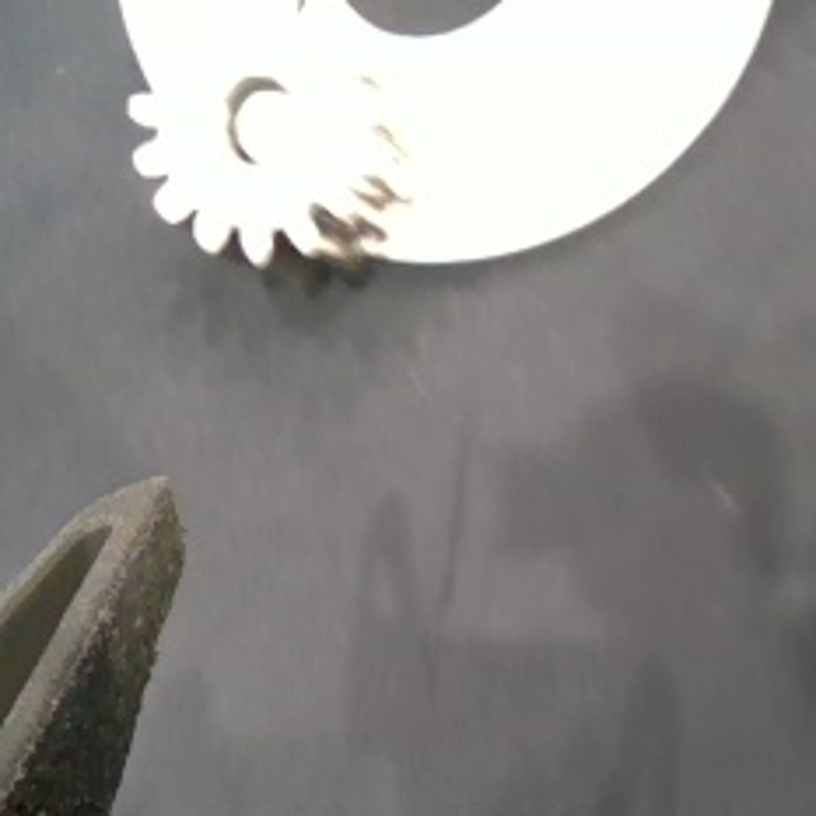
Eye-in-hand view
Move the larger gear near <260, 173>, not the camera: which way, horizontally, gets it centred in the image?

right

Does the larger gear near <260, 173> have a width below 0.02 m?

no

